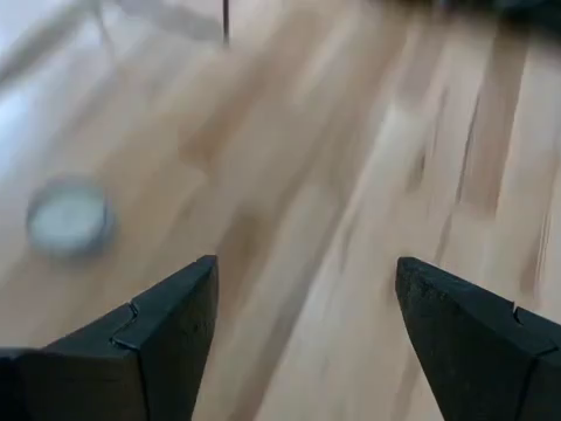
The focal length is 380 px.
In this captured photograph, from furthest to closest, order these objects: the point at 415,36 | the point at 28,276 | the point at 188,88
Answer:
1. the point at 415,36
2. the point at 188,88
3. the point at 28,276

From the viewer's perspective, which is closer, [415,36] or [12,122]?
[12,122]

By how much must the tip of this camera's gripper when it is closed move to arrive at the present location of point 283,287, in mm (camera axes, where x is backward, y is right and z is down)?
(-202, -6, 43)

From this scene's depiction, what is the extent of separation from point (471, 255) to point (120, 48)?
42.4 centimetres

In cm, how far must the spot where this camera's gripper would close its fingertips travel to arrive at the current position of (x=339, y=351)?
20.7

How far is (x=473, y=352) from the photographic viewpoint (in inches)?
2.84

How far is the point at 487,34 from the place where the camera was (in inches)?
19.84

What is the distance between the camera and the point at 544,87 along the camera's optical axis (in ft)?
1.523

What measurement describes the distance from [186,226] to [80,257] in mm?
86

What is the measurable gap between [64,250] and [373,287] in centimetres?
24.4

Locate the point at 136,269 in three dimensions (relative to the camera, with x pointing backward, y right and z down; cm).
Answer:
(-30.5, -11.8, 4.8)

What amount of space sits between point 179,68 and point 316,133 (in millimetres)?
169

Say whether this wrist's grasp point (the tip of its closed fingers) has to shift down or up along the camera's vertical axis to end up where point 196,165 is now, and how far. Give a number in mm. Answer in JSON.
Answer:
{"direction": "up", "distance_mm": 63}

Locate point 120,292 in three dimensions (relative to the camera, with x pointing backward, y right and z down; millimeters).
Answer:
(-295, -126, 65)

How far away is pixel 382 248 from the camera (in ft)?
1.110

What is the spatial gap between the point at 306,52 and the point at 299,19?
60 mm

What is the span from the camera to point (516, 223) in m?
0.366

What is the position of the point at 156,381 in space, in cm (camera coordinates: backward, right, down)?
(-6.5, -2.2, 3.0)

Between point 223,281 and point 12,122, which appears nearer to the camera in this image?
point 223,281

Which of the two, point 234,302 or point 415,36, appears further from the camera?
point 415,36

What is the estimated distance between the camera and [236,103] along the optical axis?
400 mm

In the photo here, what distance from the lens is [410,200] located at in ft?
1.200

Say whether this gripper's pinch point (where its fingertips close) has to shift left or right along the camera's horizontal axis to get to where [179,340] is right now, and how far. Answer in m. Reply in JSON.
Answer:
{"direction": "left", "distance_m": 0.028}

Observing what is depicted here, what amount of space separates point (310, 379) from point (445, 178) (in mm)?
237

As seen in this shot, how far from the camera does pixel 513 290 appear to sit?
33.2 cm

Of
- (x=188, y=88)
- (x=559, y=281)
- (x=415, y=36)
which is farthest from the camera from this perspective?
(x=415, y=36)

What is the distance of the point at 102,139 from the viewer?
0.361 metres
